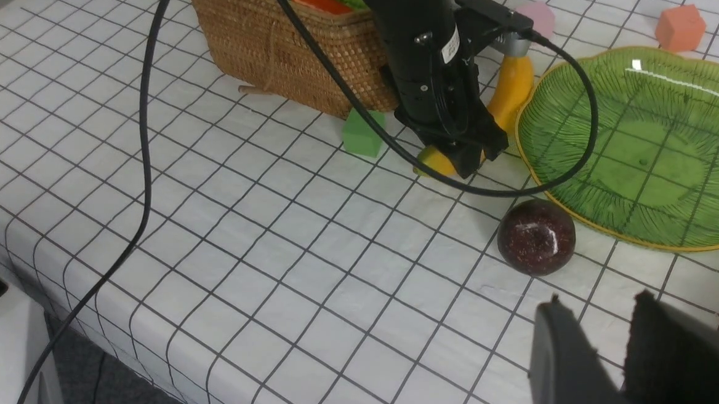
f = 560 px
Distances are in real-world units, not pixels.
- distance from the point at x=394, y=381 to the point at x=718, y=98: 43 centimetres
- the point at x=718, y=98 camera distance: 55 centimetres
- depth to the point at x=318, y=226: 54 centimetres
